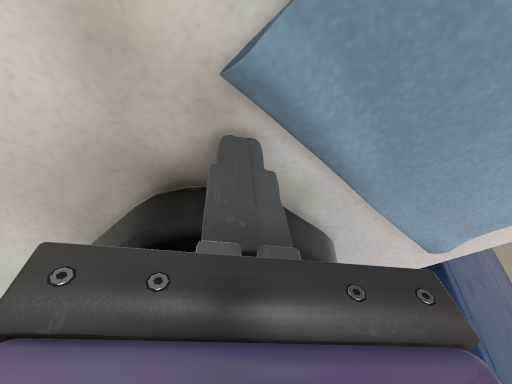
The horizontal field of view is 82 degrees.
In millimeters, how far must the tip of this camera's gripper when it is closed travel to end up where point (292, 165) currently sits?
38

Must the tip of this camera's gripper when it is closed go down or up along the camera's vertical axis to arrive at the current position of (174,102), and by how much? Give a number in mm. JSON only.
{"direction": "up", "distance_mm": 26}

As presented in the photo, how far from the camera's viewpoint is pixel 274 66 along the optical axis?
11.5 cm

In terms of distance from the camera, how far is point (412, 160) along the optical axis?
16.8cm

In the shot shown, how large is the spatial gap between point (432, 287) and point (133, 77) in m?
0.133

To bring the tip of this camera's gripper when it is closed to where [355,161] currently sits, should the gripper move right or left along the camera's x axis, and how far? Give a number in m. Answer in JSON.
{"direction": "right", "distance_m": 0.065}

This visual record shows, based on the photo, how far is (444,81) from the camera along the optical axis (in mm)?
129

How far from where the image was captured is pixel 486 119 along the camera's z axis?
0.146 meters

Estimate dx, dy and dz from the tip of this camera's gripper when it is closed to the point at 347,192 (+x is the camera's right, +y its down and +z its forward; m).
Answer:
(0.071, 0.017, 0.042)

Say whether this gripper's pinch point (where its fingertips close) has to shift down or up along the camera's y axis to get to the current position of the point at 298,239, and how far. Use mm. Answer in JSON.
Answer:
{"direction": "down", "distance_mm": 48}

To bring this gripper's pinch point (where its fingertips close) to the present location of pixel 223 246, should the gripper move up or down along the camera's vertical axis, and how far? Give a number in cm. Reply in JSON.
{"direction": "down", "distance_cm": 3.1}

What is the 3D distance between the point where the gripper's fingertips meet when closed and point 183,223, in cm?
4.8

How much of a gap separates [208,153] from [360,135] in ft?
0.268

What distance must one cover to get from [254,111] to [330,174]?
0.066m

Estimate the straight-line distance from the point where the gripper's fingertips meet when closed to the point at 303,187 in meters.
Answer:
0.057

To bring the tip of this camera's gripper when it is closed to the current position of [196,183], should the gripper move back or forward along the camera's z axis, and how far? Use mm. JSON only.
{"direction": "forward", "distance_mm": 32}

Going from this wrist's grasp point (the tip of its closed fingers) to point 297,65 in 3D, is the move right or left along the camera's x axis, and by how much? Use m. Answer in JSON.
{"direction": "right", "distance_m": 0.027}

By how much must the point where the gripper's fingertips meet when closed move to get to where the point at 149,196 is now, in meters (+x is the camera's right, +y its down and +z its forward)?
(-0.061, 0.019, 0.042)

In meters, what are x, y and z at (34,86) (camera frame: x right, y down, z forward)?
(-0.098, -0.047, 0.130)

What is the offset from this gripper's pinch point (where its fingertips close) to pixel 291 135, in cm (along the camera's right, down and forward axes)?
(2.9, -1.4, 0.2)
